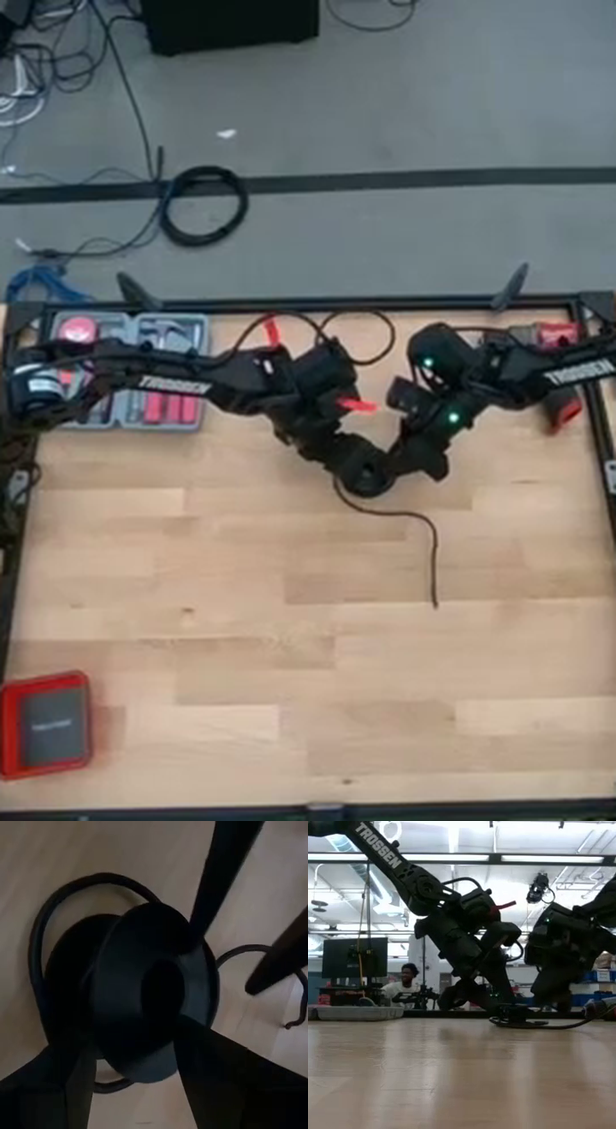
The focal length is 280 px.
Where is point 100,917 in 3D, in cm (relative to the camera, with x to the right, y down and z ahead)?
(-2.4, -2.6, 12.1)

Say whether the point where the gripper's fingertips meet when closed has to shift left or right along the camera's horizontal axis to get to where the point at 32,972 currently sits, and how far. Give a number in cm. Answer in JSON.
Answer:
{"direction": "left", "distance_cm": 3.8}

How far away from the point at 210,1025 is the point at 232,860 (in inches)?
2.62

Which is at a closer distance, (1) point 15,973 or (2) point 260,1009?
(1) point 15,973

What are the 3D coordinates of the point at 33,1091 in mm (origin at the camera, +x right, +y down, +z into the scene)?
(-18, 17, 39)

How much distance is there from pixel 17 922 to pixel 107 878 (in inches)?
1.77

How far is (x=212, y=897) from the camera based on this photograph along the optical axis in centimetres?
10.8

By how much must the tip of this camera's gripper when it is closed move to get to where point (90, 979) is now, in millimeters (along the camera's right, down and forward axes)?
(-18, -18, 1)

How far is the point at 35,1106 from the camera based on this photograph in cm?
3.9

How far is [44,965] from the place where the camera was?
10.5 cm

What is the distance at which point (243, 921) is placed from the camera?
0.212m

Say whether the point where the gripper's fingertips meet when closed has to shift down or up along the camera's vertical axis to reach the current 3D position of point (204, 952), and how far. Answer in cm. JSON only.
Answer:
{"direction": "up", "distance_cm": 3.0}

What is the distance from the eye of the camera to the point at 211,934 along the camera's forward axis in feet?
0.603

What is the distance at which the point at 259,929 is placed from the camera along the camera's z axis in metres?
0.230

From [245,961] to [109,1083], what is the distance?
138 millimetres

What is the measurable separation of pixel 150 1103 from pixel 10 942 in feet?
0.369

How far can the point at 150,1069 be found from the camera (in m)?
0.105

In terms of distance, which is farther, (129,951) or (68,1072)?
(129,951)

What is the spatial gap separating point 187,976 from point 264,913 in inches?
5.83

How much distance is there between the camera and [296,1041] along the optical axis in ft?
0.991

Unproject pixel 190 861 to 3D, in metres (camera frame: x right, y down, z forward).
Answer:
(0.020, -0.065, 0.165)

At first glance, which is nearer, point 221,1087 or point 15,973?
point 221,1087

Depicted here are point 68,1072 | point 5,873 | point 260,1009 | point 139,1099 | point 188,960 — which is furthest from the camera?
point 260,1009

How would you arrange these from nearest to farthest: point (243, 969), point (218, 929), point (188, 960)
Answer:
point (188, 960), point (218, 929), point (243, 969)

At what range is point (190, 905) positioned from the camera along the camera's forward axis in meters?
0.167

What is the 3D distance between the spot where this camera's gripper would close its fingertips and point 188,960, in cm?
3.4

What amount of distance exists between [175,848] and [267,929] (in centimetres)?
12.2
